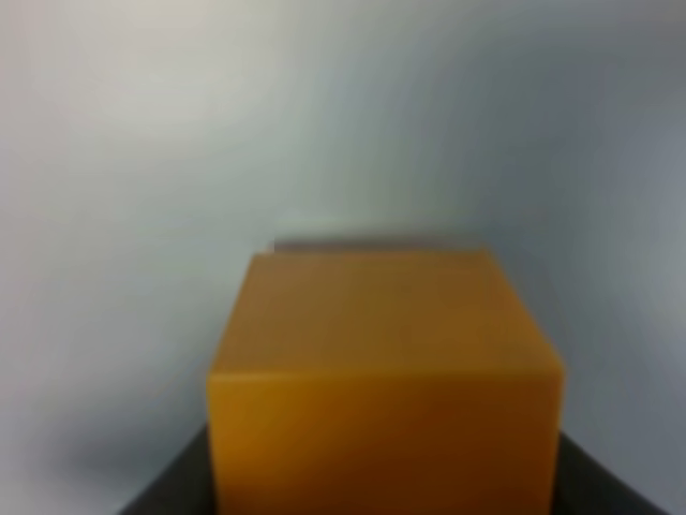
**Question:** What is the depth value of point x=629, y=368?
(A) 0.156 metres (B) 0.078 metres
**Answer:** A

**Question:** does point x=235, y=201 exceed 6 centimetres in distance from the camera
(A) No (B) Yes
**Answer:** B

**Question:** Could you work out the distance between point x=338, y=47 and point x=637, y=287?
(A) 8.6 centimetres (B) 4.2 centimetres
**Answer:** A

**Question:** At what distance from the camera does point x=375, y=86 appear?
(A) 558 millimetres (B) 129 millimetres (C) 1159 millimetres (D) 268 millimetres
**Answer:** B

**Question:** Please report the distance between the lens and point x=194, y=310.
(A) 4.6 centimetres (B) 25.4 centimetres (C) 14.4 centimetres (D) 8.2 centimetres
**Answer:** C

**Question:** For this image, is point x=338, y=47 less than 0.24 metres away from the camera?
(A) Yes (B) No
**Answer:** A

